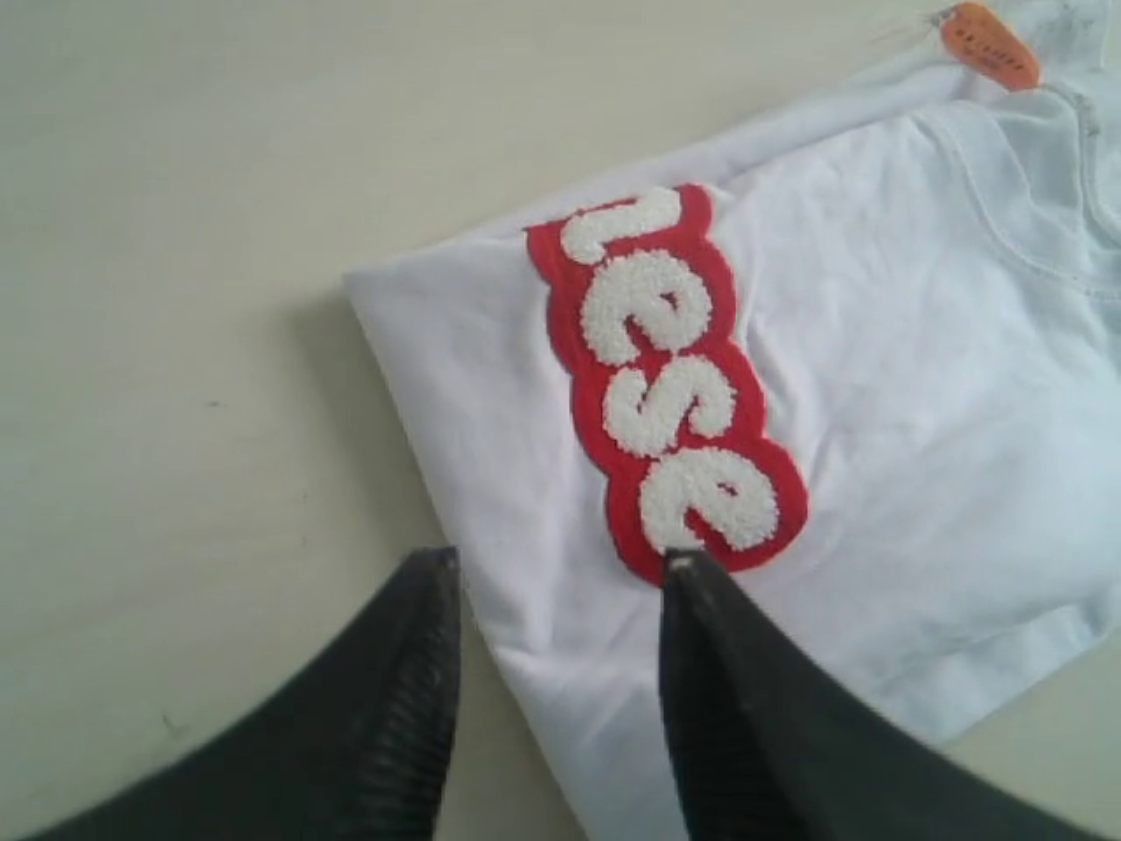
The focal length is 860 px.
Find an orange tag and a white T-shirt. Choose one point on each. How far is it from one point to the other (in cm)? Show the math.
Orange tag: pixel (974, 34), depth ≈ 33.6 cm
White T-shirt: pixel (827, 363), depth ≈ 31.4 cm
Offset in the image plane ≈ 14.2 cm
Depth offset = 33.6 − 31.4 = 2.2 cm
Distance = √(offset in the image plane² + depth offset²) = √(14.2² + 2.2²) = 14.4 cm
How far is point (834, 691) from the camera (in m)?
0.082
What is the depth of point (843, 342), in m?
0.316
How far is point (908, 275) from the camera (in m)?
0.325
